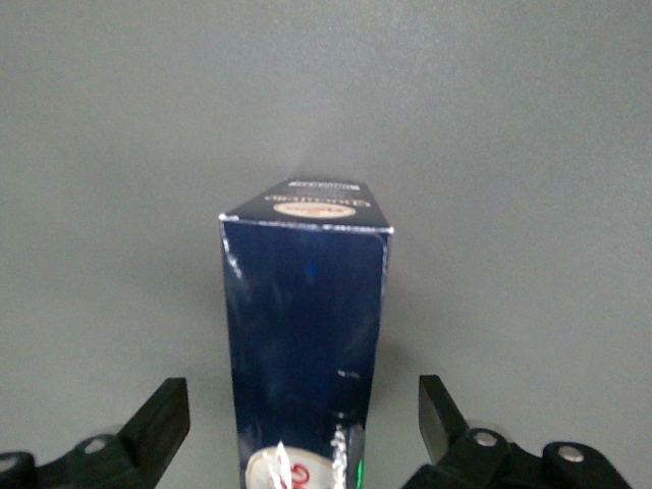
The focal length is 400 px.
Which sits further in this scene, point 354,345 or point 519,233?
point 519,233

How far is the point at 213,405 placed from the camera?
0.830ft

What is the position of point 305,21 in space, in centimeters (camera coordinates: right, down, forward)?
(-1.2, -11.1, 19.2)

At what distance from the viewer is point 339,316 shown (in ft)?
0.353

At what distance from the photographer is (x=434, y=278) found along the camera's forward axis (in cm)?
22.6

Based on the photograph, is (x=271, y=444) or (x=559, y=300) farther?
(x=559, y=300)

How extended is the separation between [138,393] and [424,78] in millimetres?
253

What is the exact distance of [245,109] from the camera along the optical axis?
0.205 metres

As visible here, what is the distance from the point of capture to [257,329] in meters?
0.110

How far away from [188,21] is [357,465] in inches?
8.24

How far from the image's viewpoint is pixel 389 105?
20.1 cm

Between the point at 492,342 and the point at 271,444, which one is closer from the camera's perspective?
the point at 271,444

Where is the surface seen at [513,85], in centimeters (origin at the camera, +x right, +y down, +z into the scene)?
(9.2, -8.1, 19.4)

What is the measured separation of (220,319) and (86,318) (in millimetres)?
85

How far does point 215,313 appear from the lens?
237mm

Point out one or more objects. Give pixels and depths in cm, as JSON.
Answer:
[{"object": "box", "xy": [306, 306], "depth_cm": 10.7}]

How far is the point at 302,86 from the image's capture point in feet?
0.657

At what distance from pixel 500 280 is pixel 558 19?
0.132m
